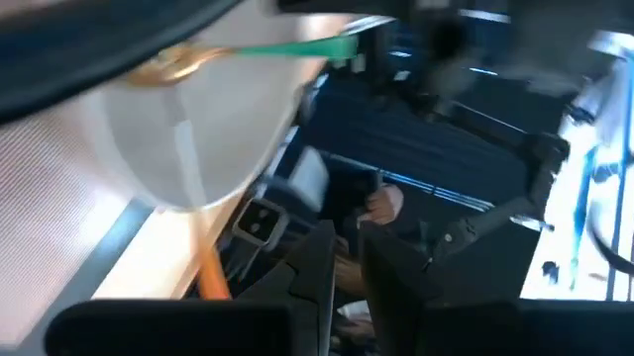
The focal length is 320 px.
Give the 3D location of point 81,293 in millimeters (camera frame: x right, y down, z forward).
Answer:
(-151, 71, 202)

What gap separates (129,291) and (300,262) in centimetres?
22.7

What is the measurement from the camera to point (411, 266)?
7.1 centimetres

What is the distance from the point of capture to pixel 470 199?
5.822ft

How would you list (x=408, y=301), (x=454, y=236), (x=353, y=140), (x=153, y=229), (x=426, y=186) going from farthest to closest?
(x=353, y=140) > (x=426, y=186) > (x=454, y=236) > (x=153, y=229) > (x=408, y=301)

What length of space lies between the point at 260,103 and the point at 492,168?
191.0 centimetres

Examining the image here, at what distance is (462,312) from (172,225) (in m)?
0.258

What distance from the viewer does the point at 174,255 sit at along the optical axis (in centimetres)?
27.8

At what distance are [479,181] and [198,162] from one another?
1892mm

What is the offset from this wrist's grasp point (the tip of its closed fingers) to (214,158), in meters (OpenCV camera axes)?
(-0.071, -0.032, 0.078)

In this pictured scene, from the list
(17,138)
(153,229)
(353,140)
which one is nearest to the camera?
(17,138)

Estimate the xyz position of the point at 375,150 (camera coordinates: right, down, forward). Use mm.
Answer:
(360, -194, 2042)

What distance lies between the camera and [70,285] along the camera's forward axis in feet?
0.632

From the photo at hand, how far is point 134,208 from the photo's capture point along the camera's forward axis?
21.8cm

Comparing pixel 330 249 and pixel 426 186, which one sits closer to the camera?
pixel 330 249

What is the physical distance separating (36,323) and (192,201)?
0.403 ft

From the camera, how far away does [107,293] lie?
0.728 ft

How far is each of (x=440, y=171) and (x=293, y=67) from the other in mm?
1811

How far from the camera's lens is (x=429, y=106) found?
0.679 metres

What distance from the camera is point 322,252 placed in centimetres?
7.9

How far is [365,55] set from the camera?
648 mm

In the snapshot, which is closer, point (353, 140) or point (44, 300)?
point (44, 300)

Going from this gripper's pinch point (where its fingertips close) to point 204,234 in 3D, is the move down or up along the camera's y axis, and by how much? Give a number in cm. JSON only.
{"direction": "down", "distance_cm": 3.3}

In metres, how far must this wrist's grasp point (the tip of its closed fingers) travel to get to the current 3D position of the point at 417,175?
1.879

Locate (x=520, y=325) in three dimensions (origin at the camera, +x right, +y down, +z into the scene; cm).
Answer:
(2.2, 1.6, 3.5)

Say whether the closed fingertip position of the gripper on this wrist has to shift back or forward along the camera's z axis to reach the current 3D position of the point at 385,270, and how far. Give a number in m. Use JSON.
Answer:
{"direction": "back", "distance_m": 0.032}

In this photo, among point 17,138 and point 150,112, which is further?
point 150,112
